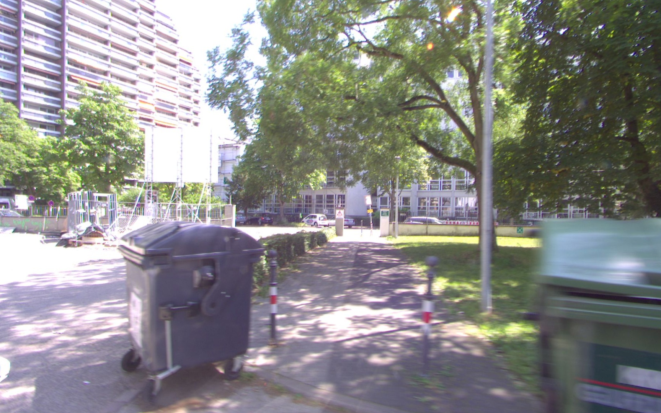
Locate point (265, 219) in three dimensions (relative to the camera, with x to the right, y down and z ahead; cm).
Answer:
(-763, 145, 4463)

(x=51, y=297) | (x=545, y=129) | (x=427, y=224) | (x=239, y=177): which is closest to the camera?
(x=51, y=297)

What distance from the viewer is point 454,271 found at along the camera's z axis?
8.95 meters

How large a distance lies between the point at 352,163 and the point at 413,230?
8484 mm

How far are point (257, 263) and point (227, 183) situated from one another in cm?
6070

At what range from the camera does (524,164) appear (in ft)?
46.2

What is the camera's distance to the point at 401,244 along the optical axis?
56.0 feet

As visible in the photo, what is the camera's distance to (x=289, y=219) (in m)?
53.5

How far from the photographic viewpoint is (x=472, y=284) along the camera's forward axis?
23.5 ft

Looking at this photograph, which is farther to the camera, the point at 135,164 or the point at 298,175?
the point at 135,164

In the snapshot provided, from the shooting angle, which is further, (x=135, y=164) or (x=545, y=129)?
(x=135, y=164)

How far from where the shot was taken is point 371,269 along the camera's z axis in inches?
364

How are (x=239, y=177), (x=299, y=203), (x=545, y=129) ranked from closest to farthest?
(x=545, y=129) → (x=239, y=177) → (x=299, y=203)

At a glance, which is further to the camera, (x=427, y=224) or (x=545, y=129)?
(x=427, y=224)

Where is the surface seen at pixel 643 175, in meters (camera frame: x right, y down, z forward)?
(11.67, -1.10, 13.67)

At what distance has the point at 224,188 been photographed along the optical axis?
204ft

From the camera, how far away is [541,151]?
1418cm

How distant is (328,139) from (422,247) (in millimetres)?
5749

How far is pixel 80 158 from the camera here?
97.1 feet

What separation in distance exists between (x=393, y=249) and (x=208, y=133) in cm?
1650

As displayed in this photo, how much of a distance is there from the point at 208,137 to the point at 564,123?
67.8 ft

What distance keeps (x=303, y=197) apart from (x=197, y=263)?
53.2 m

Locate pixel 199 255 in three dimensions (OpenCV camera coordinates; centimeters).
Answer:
(-108, 39, 315)
